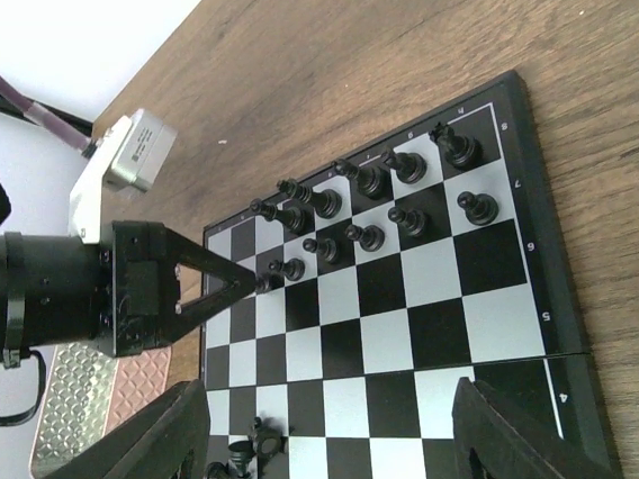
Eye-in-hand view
With respect to the fingers, the black pawn near [480, 208] is located on the right.
In the photo, the board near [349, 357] is found to the right of the gripper.
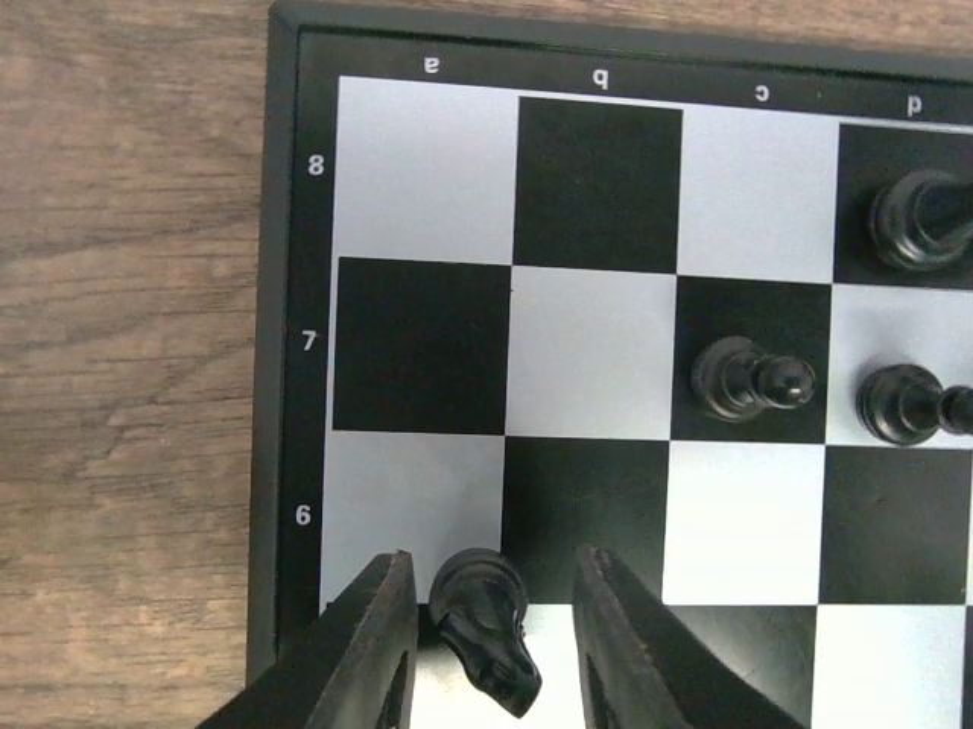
With respect to the fingers, the black pawn near [741, 380] is located on the right.
